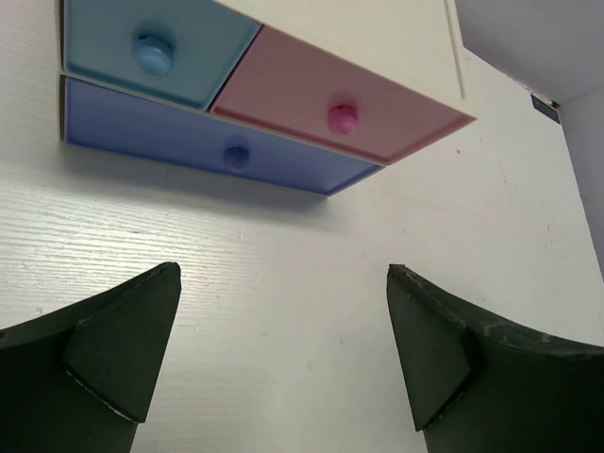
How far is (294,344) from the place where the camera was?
307 millimetres

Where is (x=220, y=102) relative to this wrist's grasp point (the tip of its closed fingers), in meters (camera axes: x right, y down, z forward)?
(-0.038, -0.091, 0.064)

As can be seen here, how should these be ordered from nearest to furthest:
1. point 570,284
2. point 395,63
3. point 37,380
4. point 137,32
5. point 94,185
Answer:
point 37,380 → point 137,32 → point 395,63 → point 94,185 → point 570,284

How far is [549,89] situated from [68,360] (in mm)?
955

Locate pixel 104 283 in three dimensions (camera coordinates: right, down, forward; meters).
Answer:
(-0.126, 0.035, 0.244)

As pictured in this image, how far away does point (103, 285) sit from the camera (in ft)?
0.80

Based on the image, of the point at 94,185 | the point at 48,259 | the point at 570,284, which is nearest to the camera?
the point at 48,259

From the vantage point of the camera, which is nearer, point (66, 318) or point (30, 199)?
point (66, 318)

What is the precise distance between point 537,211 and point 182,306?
1.938ft

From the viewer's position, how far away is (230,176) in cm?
31.6

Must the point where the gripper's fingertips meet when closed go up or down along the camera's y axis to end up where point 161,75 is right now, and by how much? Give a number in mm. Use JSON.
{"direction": "up", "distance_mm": 91}

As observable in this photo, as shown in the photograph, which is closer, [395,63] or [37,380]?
[37,380]

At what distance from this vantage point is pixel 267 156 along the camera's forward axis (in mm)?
284

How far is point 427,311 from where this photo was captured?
0.10m

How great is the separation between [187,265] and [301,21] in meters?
0.18

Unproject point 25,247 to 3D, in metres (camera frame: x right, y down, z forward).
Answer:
(-0.166, 0.011, 0.226)

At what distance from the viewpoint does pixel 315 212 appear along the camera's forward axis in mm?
355

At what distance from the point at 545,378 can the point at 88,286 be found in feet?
0.83

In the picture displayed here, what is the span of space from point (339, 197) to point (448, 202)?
18.2 centimetres

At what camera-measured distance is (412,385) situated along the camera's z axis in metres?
0.12

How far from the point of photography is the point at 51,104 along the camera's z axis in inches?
10.05

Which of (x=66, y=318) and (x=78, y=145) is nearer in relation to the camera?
(x=66, y=318)

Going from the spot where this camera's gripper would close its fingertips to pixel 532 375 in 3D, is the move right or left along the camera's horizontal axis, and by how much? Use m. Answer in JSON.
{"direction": "right", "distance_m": 0.042}

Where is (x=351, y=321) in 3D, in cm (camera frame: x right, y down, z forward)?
(5.2, 8.4, 34.3)

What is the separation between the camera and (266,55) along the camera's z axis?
17.8cm

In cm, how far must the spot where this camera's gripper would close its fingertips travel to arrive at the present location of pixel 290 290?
17.2
